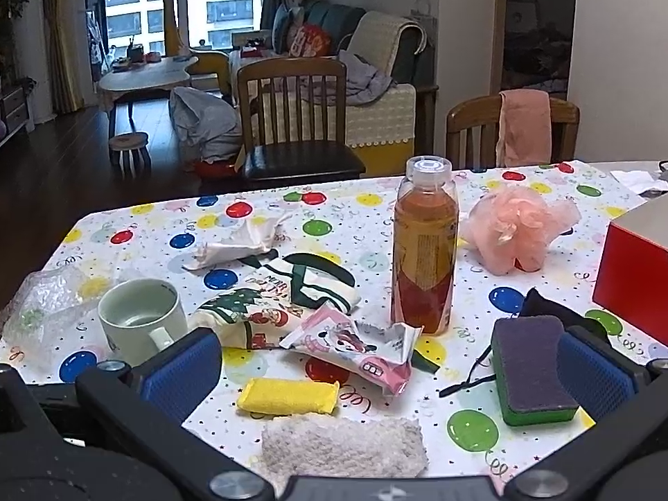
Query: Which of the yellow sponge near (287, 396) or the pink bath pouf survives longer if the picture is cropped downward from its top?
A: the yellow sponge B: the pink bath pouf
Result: A
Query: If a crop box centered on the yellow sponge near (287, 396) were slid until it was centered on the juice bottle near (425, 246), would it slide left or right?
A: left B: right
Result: B
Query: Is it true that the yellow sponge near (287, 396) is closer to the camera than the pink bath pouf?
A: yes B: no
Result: A
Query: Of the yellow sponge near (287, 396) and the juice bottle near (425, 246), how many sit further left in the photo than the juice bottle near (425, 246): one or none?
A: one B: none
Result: A
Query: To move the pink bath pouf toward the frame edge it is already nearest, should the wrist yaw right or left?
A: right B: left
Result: B
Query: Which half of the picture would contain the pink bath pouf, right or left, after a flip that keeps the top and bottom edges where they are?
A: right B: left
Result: B
